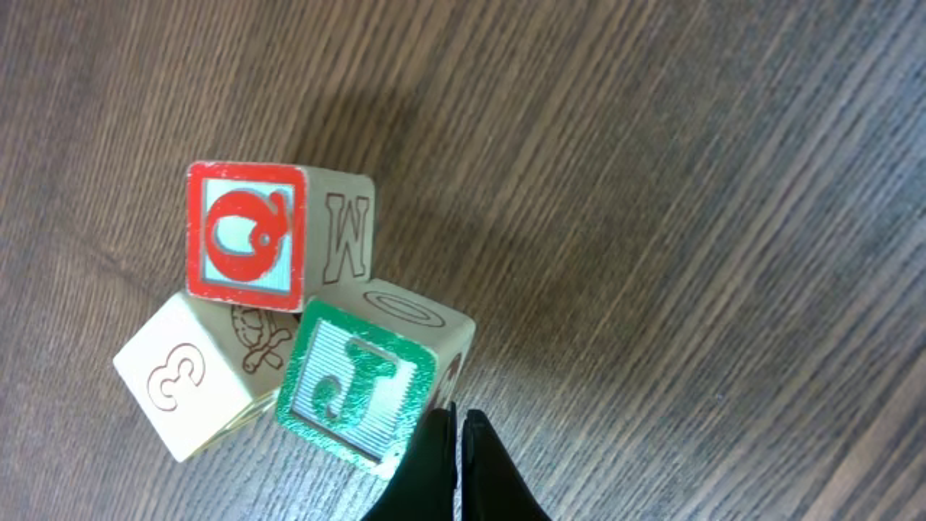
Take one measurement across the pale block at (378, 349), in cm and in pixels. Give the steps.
Real span ~ 3.9 cm
Opposite edges: (335, 453), (403, 290)
Span in the image = sqrt((403 - 335)**2 + (453 - 290)**2) = 177 px
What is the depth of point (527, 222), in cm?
11.1
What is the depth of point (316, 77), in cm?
12.2
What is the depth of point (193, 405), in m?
0.105
